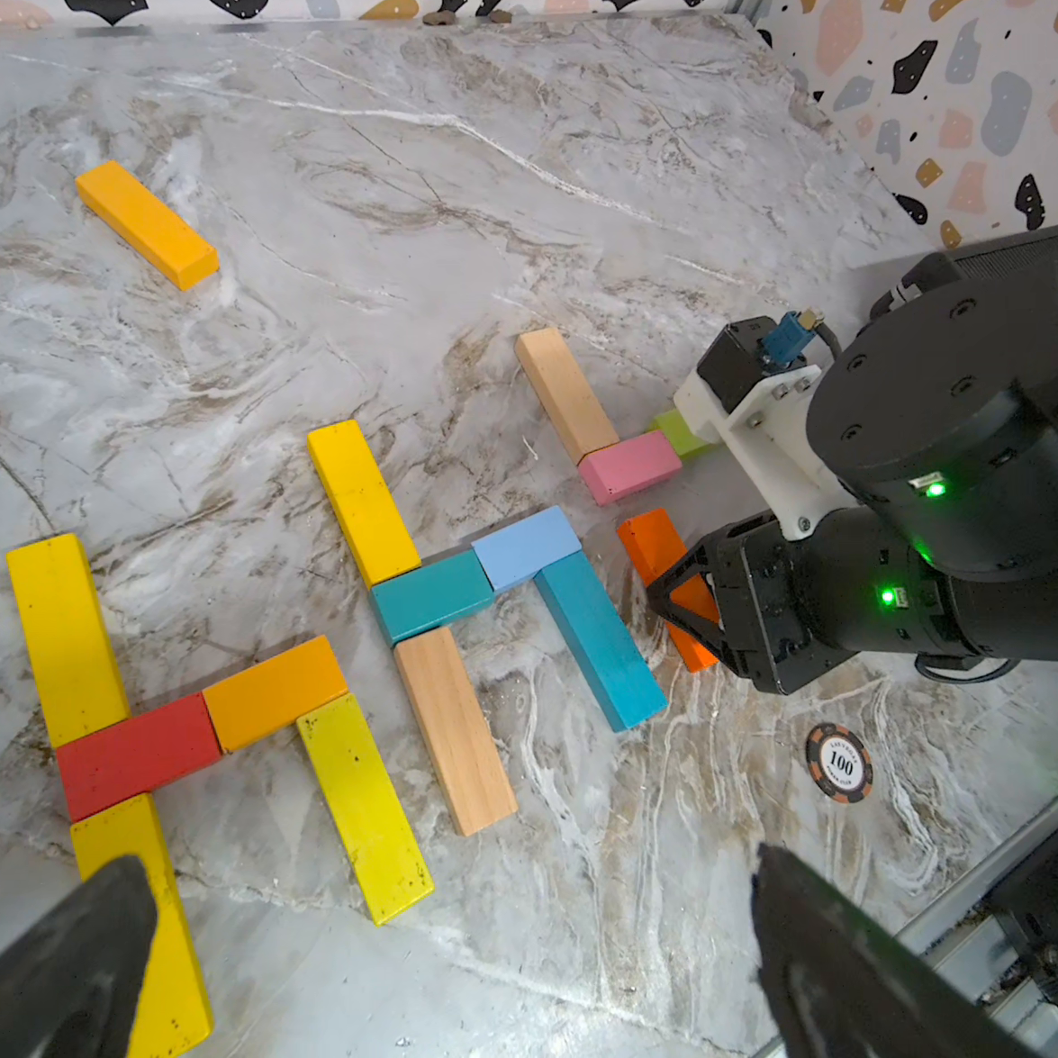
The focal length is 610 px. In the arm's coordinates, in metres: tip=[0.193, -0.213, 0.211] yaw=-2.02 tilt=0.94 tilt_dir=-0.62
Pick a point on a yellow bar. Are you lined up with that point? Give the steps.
Yellow bar: pixel (355, 782)
Where the gripper would land if it went straight down: (346, 866)
Error right in the image ~ 0.001 m
Error up in the image ~ 0.032 m
Image right, in the arm's axes = (cos(yaw), sin(yaw)) = (cos(-2.02), sin(-2.02)) = (-0.434, -0.901)
Image up, in the arm's axes = (-sin(yaw), cos(yaw)) = (0.901, -0.434)
Move = error right * image right + error up * image up = 0.001 * (-0.434, -0.901) + 0.032 * (0.901, -0.434) = (0.028, -0.015) m
Target = tip + move = (0.193, -0.213) + (0.028, -0.015) = (0.221, -0.228) m
Length of the move = sqrt(0.028**2 + (-0.015)**2) = 0.032 m
Lined up (within 0.02 m)? 0.032 >= 0.02, so no
